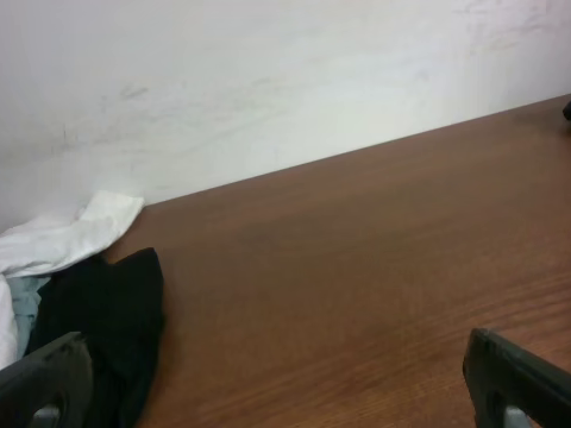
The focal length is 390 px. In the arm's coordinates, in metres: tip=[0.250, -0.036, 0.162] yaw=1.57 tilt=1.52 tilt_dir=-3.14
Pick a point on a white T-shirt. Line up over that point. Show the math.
White T-shirt: at (6, 268)
Spot straight below the gripper: below the picture
Offset right in the picture ~ -0.317 m
Offset up in the picture ~ 0.264 m
Picture right, in the arm's axes = (cos(yaw), sin(yaw)) = (cos(1.57), sin(1.57)) = (0.001, 1.000)
Picture up, in the arm's axes = (-sin(yaw), cos(yaw)) = (-1.000, 0.001)
Move = offset right * picture right + offset up * picture up = -0.317 * (0.001, 1.000) + 0.264 * (-1.000, 0.001) = (-0.264, -0.317) m
New position = tip + move = (0.250, -0.036) + (-0.264, -0.317) = (-0.014, -0.353) m
Length of the move = sqrt((-0.264)**2 + (-0.317)**2) = 0.413 m
Lined up already (within 0.02 m)? 0.413 >= 0.02, so no
